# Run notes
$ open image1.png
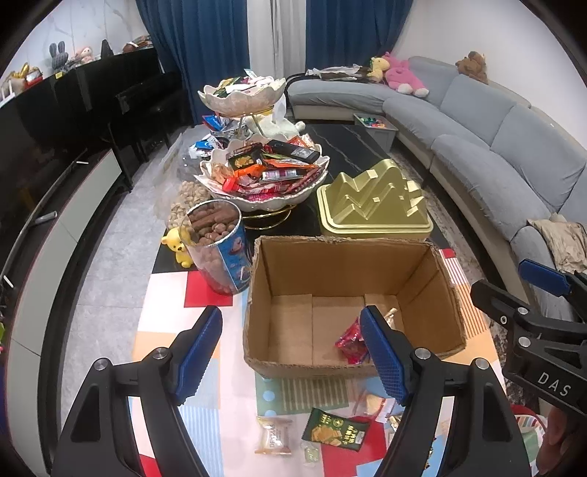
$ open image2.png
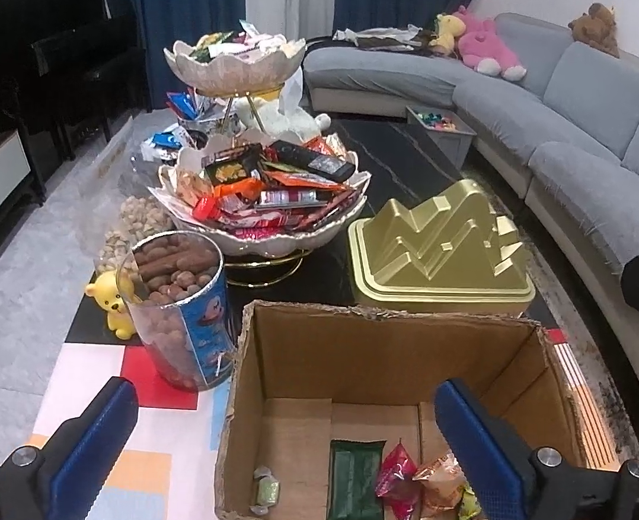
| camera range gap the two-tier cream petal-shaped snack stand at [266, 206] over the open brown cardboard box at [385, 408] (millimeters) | 64 |
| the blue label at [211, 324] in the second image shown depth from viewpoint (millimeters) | 301 |
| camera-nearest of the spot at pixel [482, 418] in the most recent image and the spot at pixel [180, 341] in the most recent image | spot at pixel [482, 418] in the most recent image |
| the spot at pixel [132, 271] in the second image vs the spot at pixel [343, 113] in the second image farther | spot at pixel [343, 113] in the second image |
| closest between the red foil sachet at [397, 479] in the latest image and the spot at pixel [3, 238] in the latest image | red foil sachet at [397, 479] in the latest image |
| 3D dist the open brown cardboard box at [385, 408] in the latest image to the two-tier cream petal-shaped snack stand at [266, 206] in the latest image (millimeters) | 254 |
